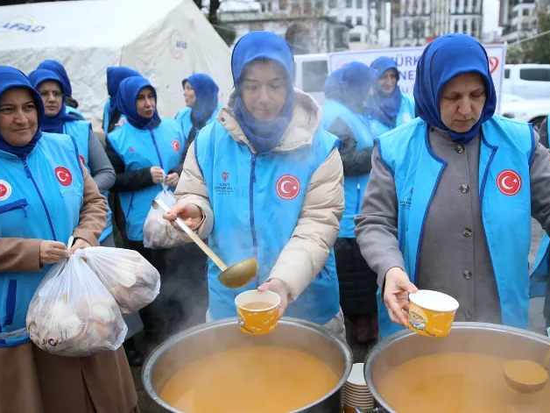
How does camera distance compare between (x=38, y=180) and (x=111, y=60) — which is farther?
(x=111, y=60)

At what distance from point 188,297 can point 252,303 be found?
2.66 metres

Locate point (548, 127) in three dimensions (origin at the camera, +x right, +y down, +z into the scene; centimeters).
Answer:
(172, -50, 287)

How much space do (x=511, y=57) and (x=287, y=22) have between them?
2858cm

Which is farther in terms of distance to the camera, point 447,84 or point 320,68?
point 320,68

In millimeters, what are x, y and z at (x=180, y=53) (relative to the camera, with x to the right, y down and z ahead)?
(-1915, -3119, 9853)

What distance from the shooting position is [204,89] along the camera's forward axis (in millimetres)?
5127

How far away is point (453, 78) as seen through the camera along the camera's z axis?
1612 mm

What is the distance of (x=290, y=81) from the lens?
6.33ft

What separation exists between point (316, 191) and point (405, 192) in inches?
15.2

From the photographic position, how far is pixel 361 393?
152 centimetres

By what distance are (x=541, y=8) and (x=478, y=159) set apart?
51.6 meters

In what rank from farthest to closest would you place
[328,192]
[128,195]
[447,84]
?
[128,195] > [328,192] > [447,84]

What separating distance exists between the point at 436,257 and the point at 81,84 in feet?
27.8

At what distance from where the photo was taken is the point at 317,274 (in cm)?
191

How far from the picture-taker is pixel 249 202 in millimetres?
1980

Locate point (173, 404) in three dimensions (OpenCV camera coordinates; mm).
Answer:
(-315, 620, 1509)

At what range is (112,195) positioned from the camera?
417cm

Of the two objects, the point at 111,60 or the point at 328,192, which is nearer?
the point at 328,192

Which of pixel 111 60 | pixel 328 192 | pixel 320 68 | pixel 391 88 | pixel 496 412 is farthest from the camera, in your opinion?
pixel 320 68

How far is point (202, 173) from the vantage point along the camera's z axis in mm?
2060

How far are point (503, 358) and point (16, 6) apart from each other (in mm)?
11975

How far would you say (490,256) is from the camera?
1.68m
